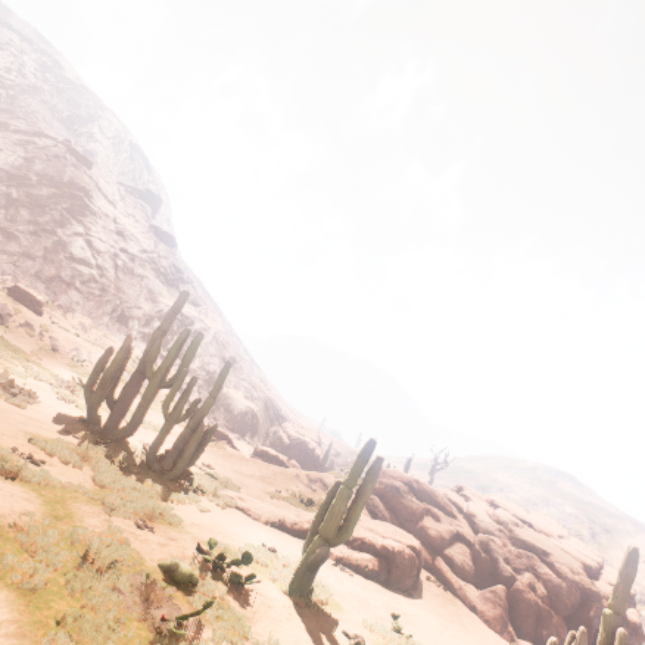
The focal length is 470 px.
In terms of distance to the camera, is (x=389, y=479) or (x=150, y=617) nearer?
(x=150, y=617)

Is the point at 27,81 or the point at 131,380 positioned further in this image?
the point at 27,81

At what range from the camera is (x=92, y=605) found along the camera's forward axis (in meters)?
5.70

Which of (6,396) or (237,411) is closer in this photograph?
(6,396)

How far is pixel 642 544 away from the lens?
67.1 meters

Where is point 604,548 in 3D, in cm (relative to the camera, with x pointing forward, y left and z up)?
(6279, -3569, -2854)

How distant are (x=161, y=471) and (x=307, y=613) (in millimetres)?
6291

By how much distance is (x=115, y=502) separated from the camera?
9402 mm

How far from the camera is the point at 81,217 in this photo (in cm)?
4870

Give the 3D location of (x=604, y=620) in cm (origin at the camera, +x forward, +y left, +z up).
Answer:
(884, -499, -527)

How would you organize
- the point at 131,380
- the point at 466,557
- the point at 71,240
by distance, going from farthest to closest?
the point at 71,240 → the point at 466,557 → the point at 131,380

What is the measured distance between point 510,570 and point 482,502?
588 cm

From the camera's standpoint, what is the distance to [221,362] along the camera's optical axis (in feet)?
168

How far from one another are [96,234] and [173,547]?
47246 millimetres

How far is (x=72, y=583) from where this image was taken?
19.2 feet

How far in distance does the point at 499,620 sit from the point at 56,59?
308ft

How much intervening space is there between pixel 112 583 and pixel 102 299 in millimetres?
42066

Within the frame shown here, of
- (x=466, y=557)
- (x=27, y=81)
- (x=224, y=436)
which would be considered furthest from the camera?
(x=27, y=81)

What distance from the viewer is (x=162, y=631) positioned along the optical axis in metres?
6.10

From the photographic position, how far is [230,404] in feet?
154

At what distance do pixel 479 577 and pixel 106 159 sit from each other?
250 feet

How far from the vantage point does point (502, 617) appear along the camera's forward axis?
17595mm

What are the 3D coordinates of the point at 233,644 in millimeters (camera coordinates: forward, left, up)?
(6763, 1260, -4456)
